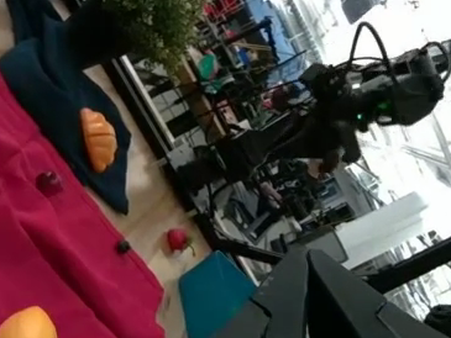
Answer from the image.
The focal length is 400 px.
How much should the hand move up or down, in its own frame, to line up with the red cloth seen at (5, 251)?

Down 0.074 meters.

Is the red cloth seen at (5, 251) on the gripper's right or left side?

Left.

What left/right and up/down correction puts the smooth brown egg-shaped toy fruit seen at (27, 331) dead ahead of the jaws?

Left 0.162 meters; down 0.103 meters.

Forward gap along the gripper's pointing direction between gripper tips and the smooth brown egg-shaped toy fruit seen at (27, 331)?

0.104 meters.

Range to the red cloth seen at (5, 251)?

0.281 meters.

